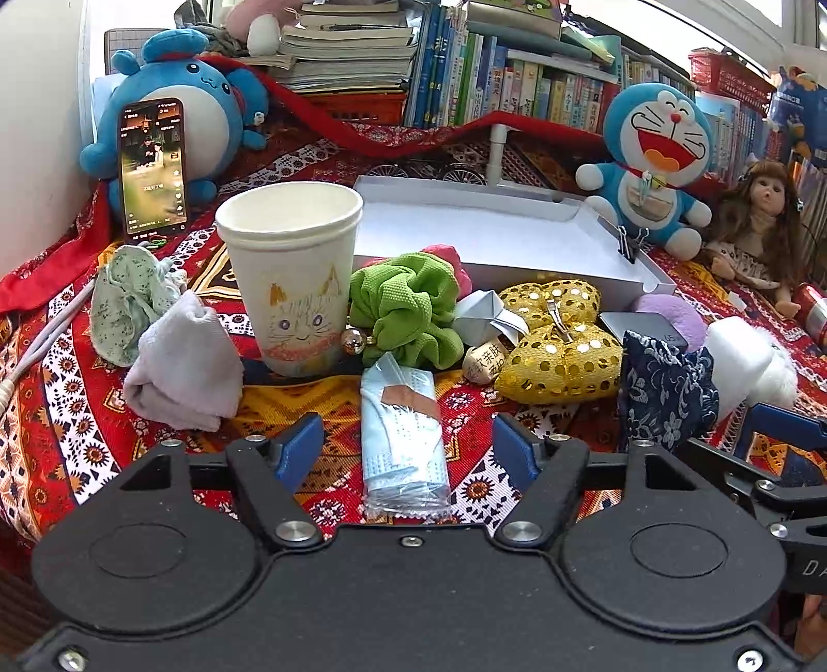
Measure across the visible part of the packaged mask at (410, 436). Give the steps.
Real size ≈ 3.9 cm
Endpoints: (361, 438), (442, 435)
Apparent size = sqrt((442 - 361)^2 + (438 - 435)^2) = 81 px
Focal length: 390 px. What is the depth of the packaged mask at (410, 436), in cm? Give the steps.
Distance from the camera = focal length * real size / apparent size = 390 * 3.9 / 81 = 18.8 cm
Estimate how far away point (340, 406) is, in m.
0.200
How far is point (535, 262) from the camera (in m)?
0.365
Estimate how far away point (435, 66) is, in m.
0.481
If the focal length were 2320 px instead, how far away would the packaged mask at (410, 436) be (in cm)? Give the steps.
Distance from the camera = focal length * real size / apparent size = 2320 * 3.9 / 81 = 111.7 cm
